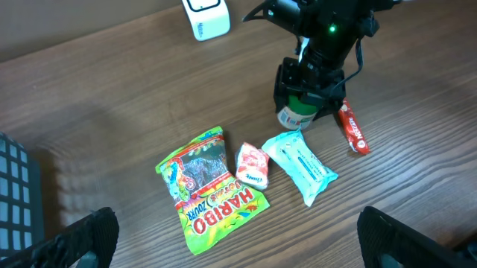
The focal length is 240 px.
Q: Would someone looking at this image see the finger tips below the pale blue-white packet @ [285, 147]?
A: yes
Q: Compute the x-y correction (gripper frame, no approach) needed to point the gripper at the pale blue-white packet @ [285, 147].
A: right by 79 millimeters; down by 129 millimeters
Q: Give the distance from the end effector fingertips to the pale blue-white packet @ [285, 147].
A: ~326 millimeters
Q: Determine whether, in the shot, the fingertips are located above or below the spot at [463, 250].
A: above
